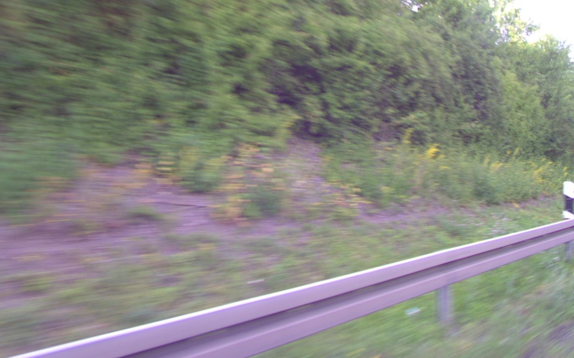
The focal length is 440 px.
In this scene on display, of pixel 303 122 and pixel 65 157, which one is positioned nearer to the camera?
pixel 65 157

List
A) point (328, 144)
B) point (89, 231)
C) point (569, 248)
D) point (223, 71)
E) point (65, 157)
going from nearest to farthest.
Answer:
point (89, 231) < point (65, 157) < point (569, 248) < point (223, 71) < point (328, 144)

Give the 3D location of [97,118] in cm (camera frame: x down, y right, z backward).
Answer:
(-79, -258, -591)

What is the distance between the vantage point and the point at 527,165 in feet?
53.2

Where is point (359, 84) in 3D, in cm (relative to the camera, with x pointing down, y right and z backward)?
(-213, 168, -1035)

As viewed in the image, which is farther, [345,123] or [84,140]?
[345,123]

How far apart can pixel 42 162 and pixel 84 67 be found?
172cm

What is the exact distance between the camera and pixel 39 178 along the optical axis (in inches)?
192

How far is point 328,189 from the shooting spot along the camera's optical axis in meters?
8.13

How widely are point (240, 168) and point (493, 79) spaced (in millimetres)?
10926

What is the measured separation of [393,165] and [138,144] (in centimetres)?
530

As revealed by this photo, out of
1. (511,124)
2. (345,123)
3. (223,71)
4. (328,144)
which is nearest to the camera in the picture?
(223,71)

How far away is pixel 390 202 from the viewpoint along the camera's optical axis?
8.77 metres

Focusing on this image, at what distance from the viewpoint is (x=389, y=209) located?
8.51m

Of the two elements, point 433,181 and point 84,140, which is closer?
point 84,140

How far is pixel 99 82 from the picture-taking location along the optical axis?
696 cm

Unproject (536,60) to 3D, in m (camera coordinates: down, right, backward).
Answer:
(-6.13, 13.41, -24.15)

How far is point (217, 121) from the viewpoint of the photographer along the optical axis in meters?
7.62

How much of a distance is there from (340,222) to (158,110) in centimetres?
346

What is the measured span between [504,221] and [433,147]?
2534 mm

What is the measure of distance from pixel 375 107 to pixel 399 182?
7.74 ft

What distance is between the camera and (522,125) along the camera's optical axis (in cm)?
1657

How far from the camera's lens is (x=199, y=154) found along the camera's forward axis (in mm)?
6814
